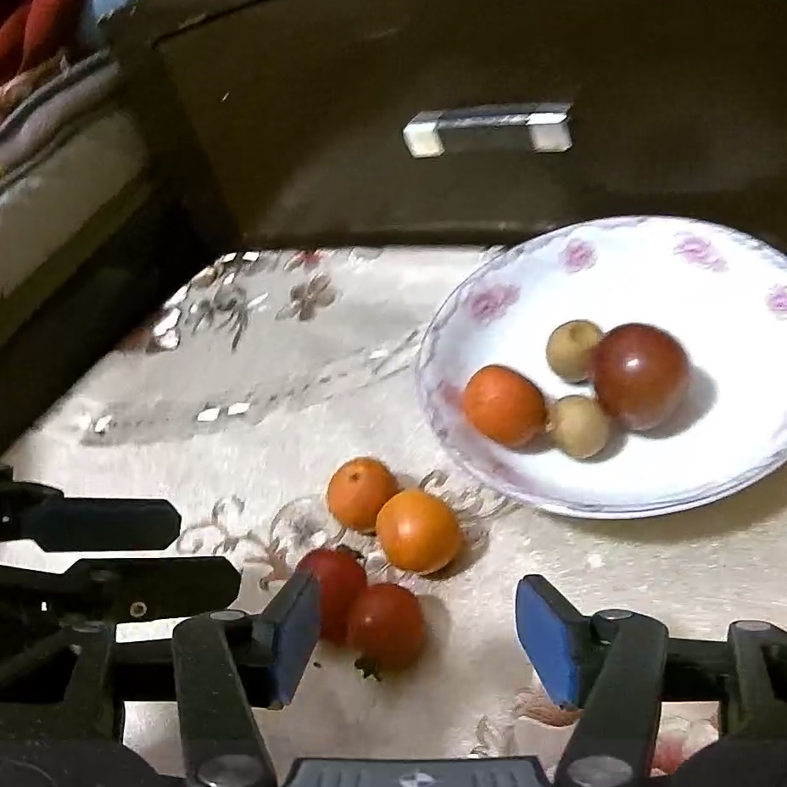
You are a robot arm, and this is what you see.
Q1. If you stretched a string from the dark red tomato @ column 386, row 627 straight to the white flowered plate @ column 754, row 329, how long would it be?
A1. 20.8 centimeters.

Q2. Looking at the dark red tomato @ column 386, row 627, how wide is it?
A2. 2.8 centimeters.

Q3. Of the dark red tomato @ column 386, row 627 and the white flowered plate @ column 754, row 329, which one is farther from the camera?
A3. The white flowered plate.

